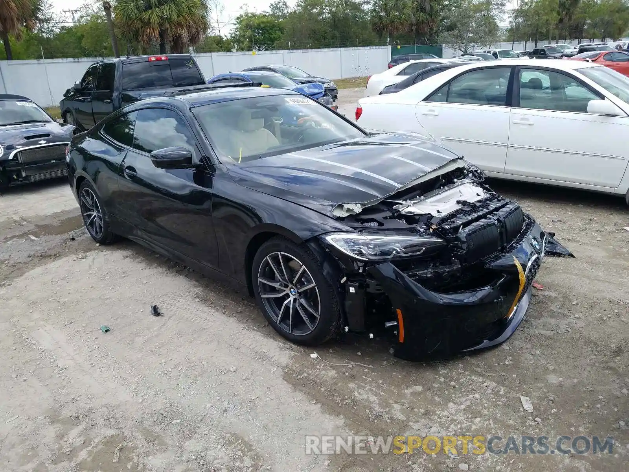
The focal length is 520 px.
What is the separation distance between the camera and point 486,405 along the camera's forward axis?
2.89 m

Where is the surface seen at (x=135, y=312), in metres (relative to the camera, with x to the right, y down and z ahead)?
(-1.47, 0.63, 4.26)

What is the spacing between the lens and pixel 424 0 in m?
43.8

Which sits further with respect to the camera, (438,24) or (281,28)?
(281,28)

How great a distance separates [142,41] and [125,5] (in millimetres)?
1578

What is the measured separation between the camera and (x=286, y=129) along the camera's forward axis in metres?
4.39

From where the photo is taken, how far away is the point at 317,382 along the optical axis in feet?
10.4

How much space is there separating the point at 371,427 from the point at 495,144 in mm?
4575

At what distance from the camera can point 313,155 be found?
4008mm

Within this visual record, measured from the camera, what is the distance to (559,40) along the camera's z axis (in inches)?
2499

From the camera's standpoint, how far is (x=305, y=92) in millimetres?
13461

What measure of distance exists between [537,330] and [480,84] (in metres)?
3.95

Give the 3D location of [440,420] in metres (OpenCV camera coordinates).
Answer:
(0.68, 1.00, 2.80)

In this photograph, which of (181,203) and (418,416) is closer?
(418,416)

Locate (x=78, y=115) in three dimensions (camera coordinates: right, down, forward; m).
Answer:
(-5.48, -2.79, 12.02)

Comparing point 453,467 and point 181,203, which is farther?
point 181,203

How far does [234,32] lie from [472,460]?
207 feet

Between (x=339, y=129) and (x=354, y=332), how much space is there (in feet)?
7.05

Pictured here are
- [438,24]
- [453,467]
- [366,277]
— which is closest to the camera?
[453,467]

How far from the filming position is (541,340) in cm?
346

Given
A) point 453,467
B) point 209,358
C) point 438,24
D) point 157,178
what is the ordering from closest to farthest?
point 453,467, point 209,358, point 157,178, point 438,24

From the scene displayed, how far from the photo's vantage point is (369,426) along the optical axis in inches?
110

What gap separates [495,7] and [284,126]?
50.5m
